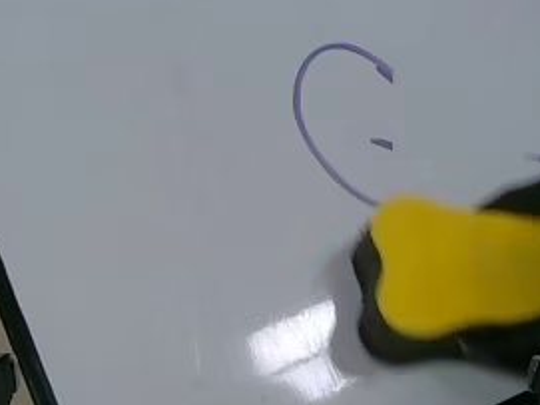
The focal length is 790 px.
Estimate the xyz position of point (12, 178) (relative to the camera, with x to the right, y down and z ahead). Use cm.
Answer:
(-6.8, -0.6, 20.4)

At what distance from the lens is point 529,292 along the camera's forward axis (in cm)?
19.7

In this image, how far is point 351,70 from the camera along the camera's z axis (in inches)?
9.35

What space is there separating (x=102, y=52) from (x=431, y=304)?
4.47 inches

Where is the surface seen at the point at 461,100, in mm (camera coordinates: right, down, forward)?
(56, -29, 241)

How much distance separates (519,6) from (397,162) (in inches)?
2.86

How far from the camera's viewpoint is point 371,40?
0.799 feet

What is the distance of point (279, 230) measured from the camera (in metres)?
0.212

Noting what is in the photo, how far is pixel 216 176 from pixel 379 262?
51mm

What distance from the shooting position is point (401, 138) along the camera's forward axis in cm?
23.1

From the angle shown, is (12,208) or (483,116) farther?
(483,116)

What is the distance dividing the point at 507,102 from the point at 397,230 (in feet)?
0.229

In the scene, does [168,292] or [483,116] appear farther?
[483,116]

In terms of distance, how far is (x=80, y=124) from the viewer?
21.4 cm

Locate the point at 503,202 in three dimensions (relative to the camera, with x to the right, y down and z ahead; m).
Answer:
(0.060, 0.001, 0.210)

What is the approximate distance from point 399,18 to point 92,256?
0.119m

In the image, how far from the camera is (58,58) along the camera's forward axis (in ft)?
0.724

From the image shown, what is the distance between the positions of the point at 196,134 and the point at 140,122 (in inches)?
0.61

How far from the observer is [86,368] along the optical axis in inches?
7.40

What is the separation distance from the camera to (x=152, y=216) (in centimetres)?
20.7
